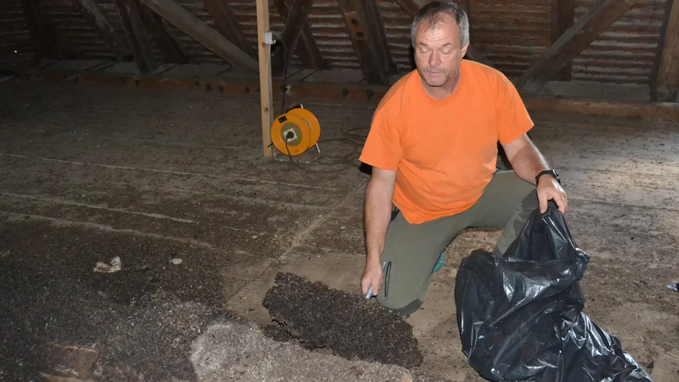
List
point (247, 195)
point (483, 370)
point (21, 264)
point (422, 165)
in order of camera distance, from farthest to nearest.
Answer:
point (247, 195), point (21, 264), point (422, 165), point (483, 370)

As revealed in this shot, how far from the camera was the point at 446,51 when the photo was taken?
79.3 inches

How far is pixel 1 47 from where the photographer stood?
24.9 feet

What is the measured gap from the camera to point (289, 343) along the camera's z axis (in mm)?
2084

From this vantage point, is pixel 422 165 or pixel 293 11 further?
pixel 293 11

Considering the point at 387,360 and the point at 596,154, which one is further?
the point at 596,154

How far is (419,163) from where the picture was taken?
2.27 metres

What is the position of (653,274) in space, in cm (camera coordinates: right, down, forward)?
(135, 36, 258)

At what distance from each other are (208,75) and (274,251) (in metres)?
4.68

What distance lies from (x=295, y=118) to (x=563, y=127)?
224cm

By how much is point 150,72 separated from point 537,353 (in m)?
6.41

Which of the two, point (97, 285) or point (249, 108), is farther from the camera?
point (249, 108)

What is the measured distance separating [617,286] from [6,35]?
770cm

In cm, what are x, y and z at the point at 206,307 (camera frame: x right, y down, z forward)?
(-51, 44, 227)

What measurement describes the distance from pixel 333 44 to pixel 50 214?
3677 mm

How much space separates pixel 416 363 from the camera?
6.72 ft

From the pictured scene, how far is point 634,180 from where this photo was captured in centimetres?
366

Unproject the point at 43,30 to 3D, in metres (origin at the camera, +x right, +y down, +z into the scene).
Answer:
(-3.71, -2.00, 7.47)

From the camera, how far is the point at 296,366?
1.88 m

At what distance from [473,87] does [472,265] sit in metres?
0.67

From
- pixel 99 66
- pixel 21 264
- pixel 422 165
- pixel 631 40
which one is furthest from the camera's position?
pixel 99 66

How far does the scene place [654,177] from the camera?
145 inches

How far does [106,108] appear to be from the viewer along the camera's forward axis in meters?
5.95
